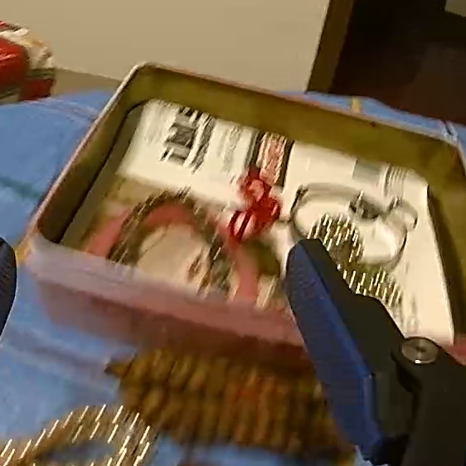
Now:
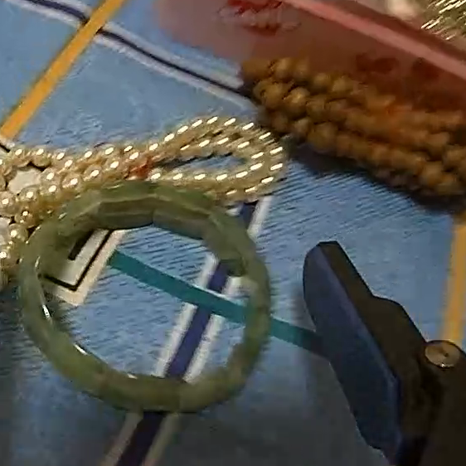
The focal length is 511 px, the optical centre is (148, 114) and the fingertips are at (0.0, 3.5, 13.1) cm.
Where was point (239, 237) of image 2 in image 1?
out of view
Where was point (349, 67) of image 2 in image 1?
[212, 351]
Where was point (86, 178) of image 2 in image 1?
out of view
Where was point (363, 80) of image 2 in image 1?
[226, 363]
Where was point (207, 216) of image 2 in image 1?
out of view
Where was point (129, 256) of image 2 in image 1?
out of view
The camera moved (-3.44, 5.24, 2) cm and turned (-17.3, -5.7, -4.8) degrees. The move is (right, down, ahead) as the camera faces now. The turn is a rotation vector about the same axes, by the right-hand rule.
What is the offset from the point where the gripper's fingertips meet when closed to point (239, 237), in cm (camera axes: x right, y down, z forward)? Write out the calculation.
In image 1: out of view, so can't triangulate
Estimated depth ≈ 13.7 cm
Right of the camera = (x - centre x) * depth / focal length = (239 - 148) * 13.7 / 511 = 2.4 cm
Down from the camera = (y - centre y) * depth / focal length = (237 - 114) * 13.7 / 511 = 3.3 cm
Offset = (right, down, depth) - fingertips = (2.4, 3.3, 13.7) - (0.0, 3.5, 13.1) = (2.4, -0.2, 0.6) cm
Between the fingers? maybe
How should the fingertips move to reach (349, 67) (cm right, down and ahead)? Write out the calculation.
In image 1: (212, 351)
Lens distortion: too large to triangulate
Estimated depth ≈ 17.5 cm
Right of the camera ≈ 7.3 cm
Down from the camera ≈ -1.7 cm
Offset = (right, down, depth) - fingertips = (7.3, -1.7, 17.5) - (0.0, 3.5, 13.1) = (7.3, -5.2, 4.4) cm
Between the fingers? no
